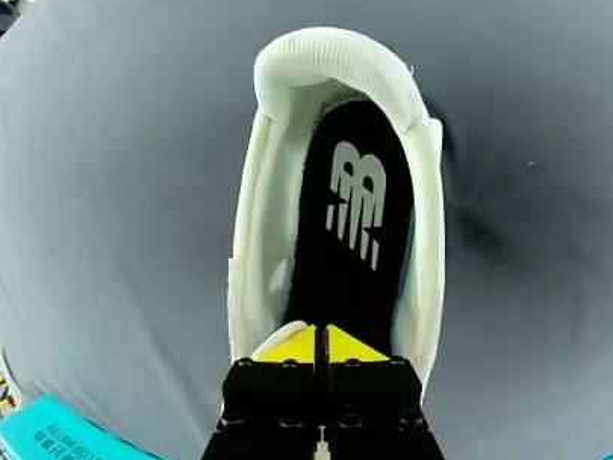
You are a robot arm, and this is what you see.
[request] From this vantage point, how far off is the shoe at (273, 183)? [centimeters] Format: JSON
[reply] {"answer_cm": 12.4}
[request] Of the two, the surface at (77, 279) and the surface at (494, 74), which is closest to the camera? Format: JSON
[reply] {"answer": "surface at (494, 74)"}
[request] How far away from the viewer does the surface at (112, 159) sit? [centimeters] Format: JSON
[reply] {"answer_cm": 23.6}
[request] Can you estimate how far the surface at (164, 173) is from the surface at (494, 74)? [centimeters] Format: JSON
[reply] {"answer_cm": 24.1}
[request] Between the surface at (545, 161) and the surface at (164, 173), how much farther out is the latter? [centimeters] Format: JSON
[reply] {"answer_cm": 6.6}
